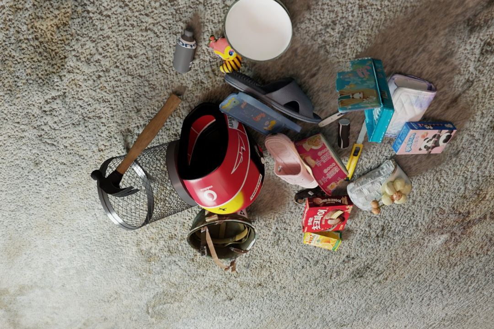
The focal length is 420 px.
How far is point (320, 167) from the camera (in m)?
1.090
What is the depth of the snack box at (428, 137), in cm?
110.0
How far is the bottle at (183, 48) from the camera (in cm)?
100.6
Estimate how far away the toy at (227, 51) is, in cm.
100.4
